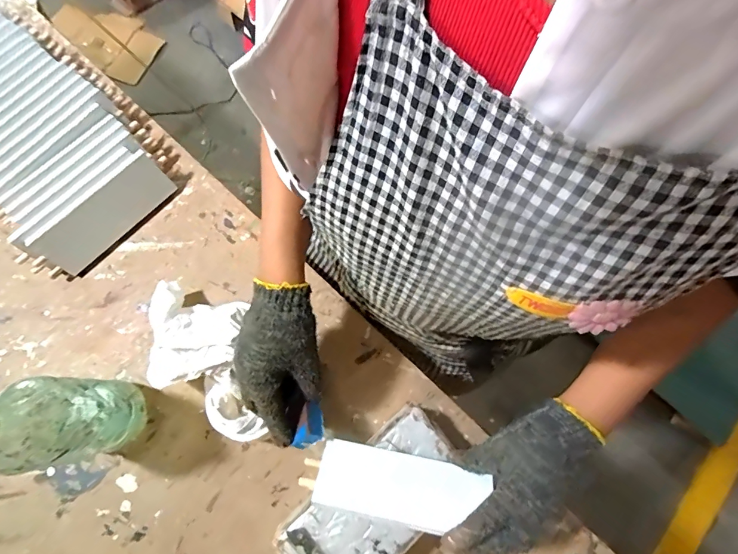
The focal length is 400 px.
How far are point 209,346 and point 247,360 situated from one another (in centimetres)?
8.8

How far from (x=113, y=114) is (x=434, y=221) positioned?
0.53 meters

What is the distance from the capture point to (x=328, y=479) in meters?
0.40

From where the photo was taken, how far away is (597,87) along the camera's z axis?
6.37 inches

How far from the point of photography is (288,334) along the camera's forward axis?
36.9 cm

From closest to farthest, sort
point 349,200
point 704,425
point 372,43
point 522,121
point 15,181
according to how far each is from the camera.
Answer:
1. point 522,121
2. point 372,43
3. point 349,200
4. point 15,181
5. point 704,425

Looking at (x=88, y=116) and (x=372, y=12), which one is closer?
(x=372, y=12)

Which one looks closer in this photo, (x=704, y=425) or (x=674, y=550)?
(x=674, y=550)

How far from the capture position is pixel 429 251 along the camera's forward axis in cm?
26.7

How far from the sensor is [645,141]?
0.17 meters

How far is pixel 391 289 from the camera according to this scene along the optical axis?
1.099 feet

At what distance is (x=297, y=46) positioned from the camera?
0.21m

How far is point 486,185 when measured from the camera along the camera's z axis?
0.688 ft

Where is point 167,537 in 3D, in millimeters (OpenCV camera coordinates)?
(-229, 296, 454)

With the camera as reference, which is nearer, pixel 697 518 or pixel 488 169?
pixel 488 169

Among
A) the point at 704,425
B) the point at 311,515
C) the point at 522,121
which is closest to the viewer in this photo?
the point at 522,121

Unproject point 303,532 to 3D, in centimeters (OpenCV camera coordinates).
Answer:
(-6.7, 26.0, 40.7)

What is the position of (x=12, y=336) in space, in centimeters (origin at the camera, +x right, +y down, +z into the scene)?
(-45.6, 7.6, 51.0)

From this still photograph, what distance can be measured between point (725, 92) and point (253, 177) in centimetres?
148.1

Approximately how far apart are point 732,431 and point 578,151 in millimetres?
1679

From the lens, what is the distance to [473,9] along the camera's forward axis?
0.545ft

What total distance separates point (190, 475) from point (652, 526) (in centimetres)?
141.6

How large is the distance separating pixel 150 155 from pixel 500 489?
22.69 inches
